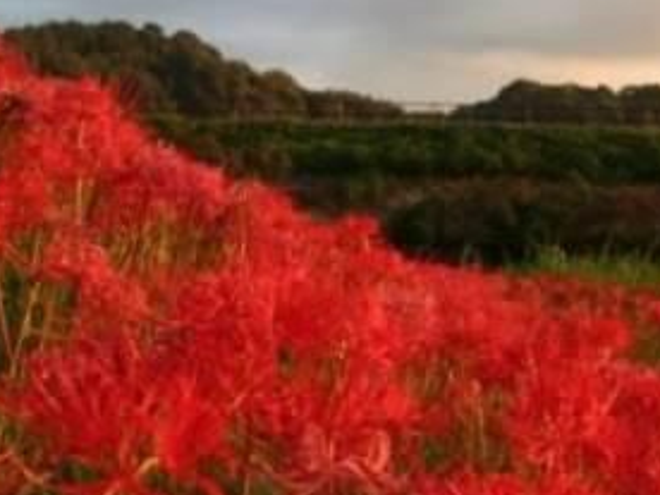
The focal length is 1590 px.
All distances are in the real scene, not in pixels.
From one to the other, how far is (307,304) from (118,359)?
0.28m

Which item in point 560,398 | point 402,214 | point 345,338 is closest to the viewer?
point 345,338

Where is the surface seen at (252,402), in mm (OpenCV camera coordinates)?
(-83, 167, 1711)

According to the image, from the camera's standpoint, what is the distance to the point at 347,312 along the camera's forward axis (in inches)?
78.5

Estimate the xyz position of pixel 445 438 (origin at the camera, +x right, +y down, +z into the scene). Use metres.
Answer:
(0.25, 0.41, 3.41)

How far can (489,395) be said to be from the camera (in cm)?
350

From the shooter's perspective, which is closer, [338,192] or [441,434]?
[441,434]

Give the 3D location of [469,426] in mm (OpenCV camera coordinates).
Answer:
(276, 354, 3145)

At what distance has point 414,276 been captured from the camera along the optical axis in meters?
4.89

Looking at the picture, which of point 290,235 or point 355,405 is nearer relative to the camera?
point 355,405

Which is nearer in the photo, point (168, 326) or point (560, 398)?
point (168, 326)

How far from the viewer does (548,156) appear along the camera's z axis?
34657 mm

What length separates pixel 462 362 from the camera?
3.54 metres

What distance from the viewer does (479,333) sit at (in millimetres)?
3542

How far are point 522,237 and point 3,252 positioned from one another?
62.3 ft

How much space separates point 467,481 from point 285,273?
357 millimetres

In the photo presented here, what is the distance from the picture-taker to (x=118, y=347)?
1789mm

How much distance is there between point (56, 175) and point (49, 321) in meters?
0.43

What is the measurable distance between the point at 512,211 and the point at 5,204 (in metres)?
19.5

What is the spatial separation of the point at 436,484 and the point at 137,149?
6.73 feet

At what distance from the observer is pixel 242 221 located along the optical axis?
405cm

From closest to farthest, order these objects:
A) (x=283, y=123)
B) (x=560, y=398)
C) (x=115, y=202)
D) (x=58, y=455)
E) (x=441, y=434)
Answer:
(x=58, y=455), (x=560, y=398), (x=441, y=434), (x=115, y=202), (x=283, y=123)

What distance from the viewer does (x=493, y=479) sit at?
1.97 meters
